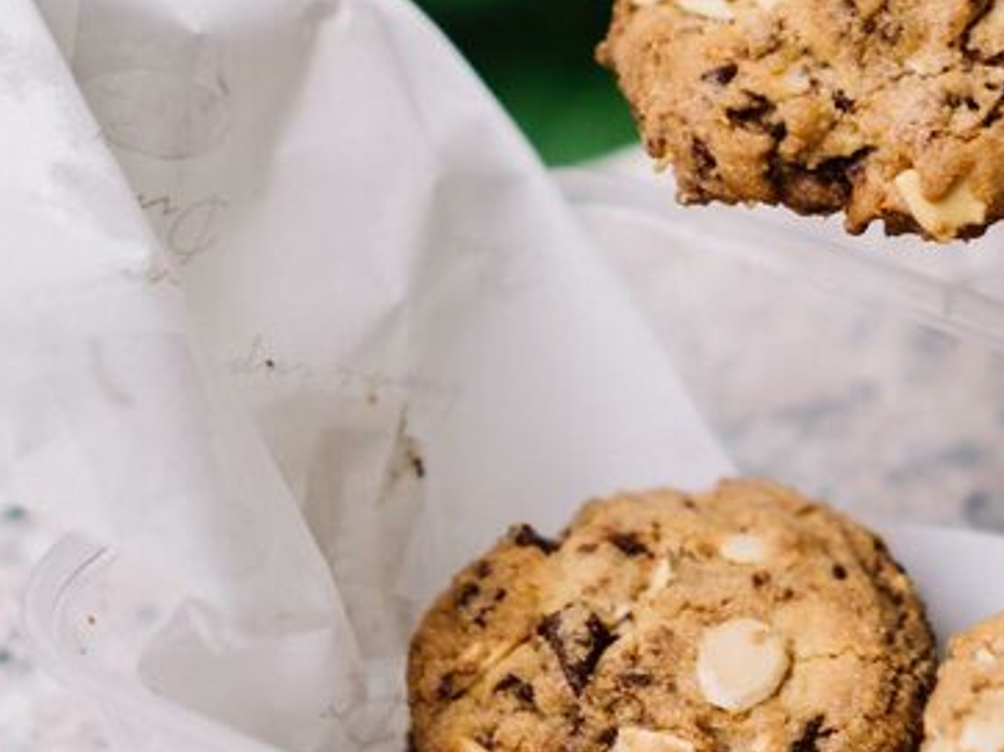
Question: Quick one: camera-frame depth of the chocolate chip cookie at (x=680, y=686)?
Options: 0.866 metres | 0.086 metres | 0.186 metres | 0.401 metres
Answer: 0.401 metres

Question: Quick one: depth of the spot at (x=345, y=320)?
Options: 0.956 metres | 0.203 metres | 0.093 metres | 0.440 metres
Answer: 0.440 metres

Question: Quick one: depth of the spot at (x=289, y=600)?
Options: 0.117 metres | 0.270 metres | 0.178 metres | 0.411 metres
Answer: 0.411 metres

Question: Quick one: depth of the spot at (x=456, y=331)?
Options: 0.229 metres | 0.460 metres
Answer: 0.460 metres

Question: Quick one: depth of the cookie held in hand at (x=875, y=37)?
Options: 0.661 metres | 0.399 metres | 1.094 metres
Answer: 0.399 metres

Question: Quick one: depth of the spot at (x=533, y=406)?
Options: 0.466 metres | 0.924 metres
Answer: 0.466 metres

